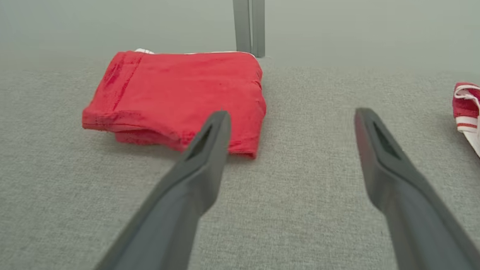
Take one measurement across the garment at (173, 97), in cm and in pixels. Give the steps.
Real size ≈ 15.7 cm
Edge pixels: (96, 89), (265, 107)
Size in pixels = √((265 - 96)² + (107 - 89)²) = 170 px
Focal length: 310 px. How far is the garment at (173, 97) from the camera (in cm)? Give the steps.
Distance from the camera = focal length × real size / size in pixels = 310 × 15.7 / 170 = 28.6 cm
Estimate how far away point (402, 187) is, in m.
0.076
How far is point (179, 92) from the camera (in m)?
0.297
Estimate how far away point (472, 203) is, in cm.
24.7
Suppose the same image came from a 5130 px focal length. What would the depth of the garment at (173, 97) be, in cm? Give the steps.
Distance from the camera = focal length × real size / size in pixels = 5130 × 15.7 / 170 = 473.8 cm
